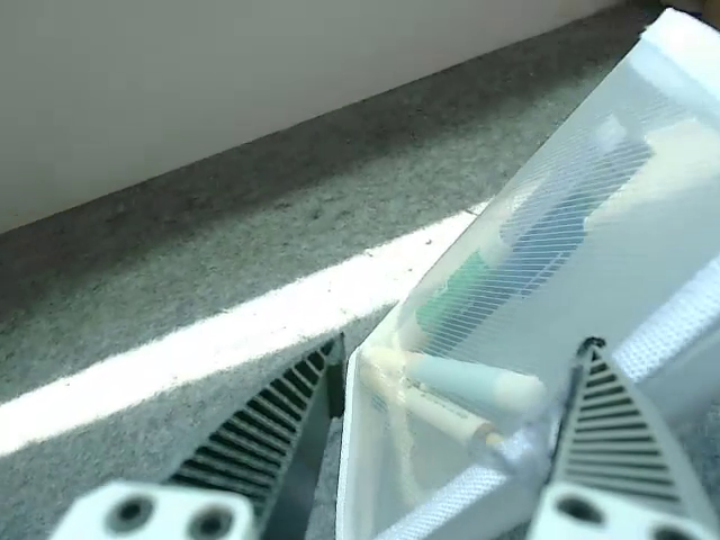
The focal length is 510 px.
The estimated depth of the surface at column 123, row 20 from the camera is 38.7 cm.
The estimated depth of the surface at column 30, row 398 from the camera is 32.2 cm.
The estimated depth of the surface at column 234, row 455 from the camera is 8.8 cm.
